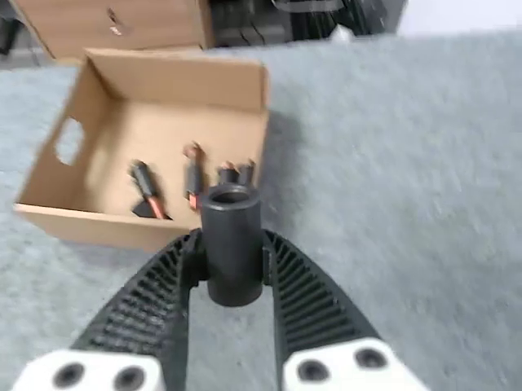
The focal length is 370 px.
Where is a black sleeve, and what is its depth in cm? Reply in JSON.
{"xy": [231, 236], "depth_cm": 12.0}
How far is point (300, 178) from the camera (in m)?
0.371
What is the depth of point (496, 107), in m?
0.399
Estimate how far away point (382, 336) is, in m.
0.292
